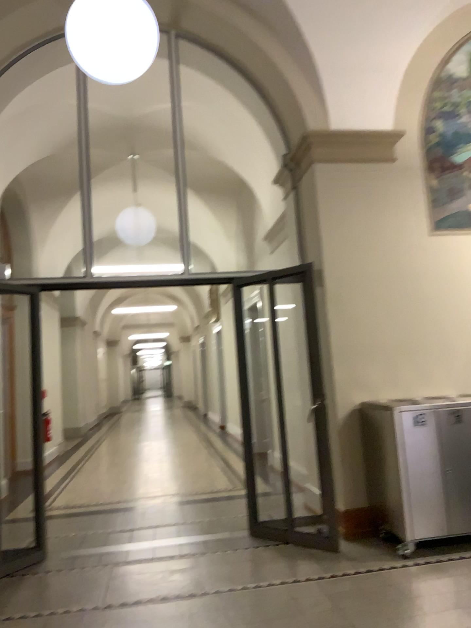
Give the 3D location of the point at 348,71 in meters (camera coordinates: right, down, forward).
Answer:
(0.98, -2.03, 4.49)

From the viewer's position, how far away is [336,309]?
4.30m

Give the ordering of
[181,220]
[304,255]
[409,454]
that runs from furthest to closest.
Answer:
[304,255]
[181,220]
[409,454]

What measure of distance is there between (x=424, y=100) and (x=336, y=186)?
121cm

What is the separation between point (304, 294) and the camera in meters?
4.23

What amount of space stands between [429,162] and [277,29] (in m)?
1.75

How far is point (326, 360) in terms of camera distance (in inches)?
166

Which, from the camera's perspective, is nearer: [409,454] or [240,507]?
[409,454]

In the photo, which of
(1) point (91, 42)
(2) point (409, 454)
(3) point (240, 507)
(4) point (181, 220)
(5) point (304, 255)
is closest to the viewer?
(1) point (91, 42)

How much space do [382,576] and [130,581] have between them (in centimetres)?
163

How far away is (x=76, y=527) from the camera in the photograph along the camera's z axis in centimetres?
477

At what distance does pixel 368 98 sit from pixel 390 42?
1.66 feet

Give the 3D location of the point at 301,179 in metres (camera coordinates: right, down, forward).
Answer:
(0.58, -1.10, 4.47)

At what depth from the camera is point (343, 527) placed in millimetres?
3980

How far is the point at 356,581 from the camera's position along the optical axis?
3186 millimetres

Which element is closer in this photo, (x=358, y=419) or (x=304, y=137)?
(x=358, y=419)

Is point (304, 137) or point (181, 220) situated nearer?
point (181, 220)

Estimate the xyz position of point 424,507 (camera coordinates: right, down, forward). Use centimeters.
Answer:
(129, 136, 354)

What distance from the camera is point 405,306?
14.4 ft

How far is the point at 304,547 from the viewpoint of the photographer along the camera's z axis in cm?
384

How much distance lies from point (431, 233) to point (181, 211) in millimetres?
2190

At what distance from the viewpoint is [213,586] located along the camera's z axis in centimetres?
326

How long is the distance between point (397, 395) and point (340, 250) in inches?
50.4
